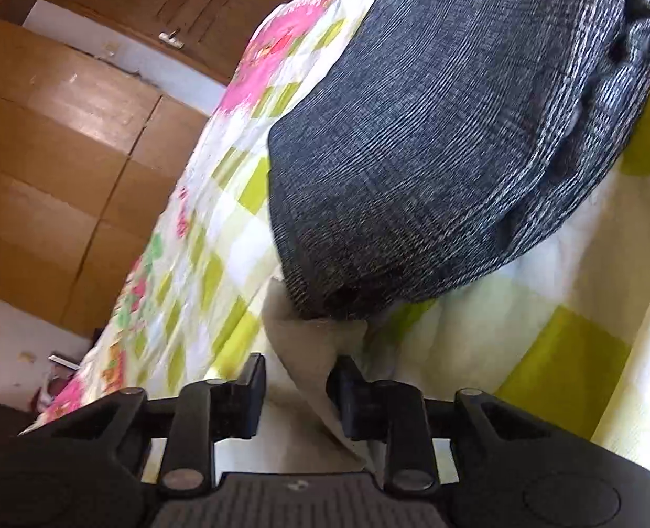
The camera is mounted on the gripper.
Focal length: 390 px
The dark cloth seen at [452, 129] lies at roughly 159 mm from the camera.
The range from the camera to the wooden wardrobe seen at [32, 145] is 1739 mm.
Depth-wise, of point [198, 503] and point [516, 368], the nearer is point [198, 503].
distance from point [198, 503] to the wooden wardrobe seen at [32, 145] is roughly 2488 mm
